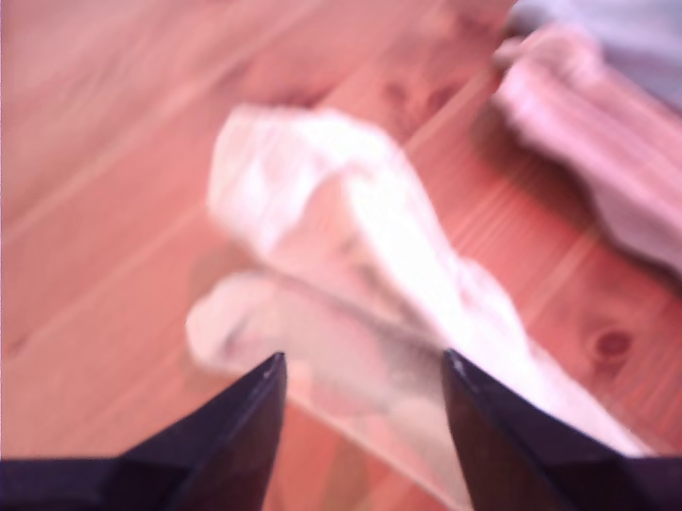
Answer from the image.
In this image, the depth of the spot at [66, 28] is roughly 251 mm.
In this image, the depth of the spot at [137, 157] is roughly 226 mm.
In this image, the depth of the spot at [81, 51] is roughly 246 mm.
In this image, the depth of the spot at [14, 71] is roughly 239 mm.
